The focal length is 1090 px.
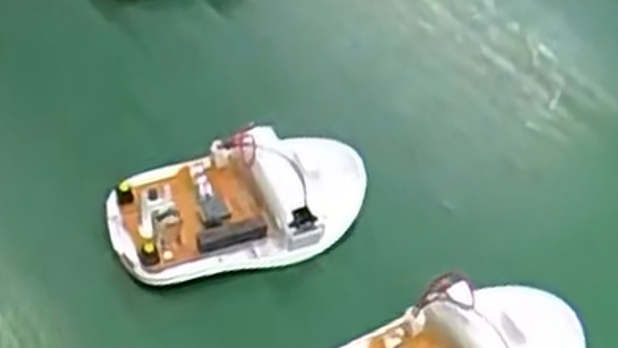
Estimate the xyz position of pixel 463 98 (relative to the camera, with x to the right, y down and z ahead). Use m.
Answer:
(0.065, -0.032, 0.470)

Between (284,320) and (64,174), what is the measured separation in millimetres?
204

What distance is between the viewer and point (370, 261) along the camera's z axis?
40.9 centimetres

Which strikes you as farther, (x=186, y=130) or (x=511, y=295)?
(x=186, y=130)

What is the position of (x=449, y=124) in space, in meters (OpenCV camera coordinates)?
(0.058, -0.021, 0.461)

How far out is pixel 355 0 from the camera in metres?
0.52

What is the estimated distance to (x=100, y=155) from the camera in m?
0.55

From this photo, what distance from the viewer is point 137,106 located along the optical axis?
53.7 centimetres

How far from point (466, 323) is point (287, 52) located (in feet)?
0.67

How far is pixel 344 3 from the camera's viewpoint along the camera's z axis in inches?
20.48

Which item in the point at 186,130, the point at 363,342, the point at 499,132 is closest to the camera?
the point at 363,342

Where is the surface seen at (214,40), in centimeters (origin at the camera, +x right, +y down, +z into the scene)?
(-4.6, -6.5, 52.7)

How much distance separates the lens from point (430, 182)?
44.2cm

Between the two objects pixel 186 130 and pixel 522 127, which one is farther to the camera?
pixel 186 130

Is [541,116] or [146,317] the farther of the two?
[541,116]

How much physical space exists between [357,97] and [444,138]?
0.147ft

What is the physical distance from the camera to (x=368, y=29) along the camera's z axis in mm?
508

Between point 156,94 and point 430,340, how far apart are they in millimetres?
222

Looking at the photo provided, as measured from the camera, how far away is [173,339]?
1.245ft

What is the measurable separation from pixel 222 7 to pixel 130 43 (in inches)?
1.88

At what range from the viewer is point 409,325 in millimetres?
375

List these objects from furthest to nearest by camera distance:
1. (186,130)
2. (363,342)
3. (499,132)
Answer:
(186,130) > (499,132) > (363,342)

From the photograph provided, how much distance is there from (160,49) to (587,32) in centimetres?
19.7
